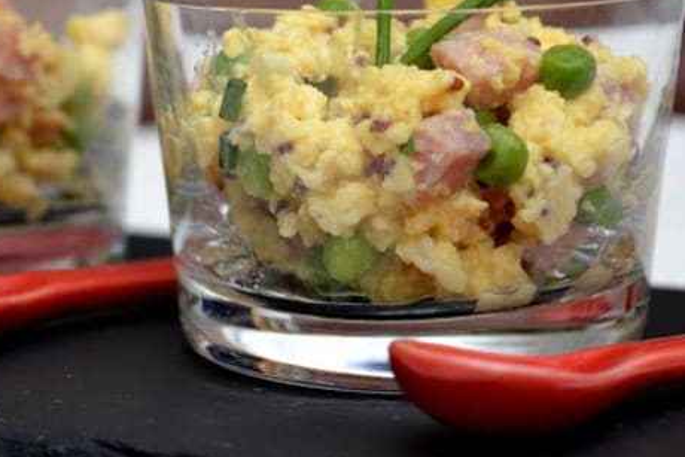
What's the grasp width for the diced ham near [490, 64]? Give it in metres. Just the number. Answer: 0.011
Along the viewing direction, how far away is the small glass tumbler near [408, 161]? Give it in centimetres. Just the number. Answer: 33.7
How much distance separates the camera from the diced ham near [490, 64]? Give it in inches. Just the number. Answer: 13.3
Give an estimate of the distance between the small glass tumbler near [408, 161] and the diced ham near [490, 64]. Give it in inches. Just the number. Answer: 0.7
